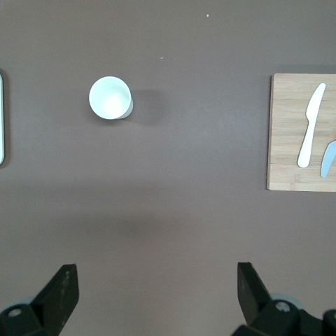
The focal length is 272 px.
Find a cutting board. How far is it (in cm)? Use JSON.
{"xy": [331, 133], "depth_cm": 54.8}
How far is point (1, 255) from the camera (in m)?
0.598
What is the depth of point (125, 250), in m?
0.589
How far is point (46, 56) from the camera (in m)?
0.566
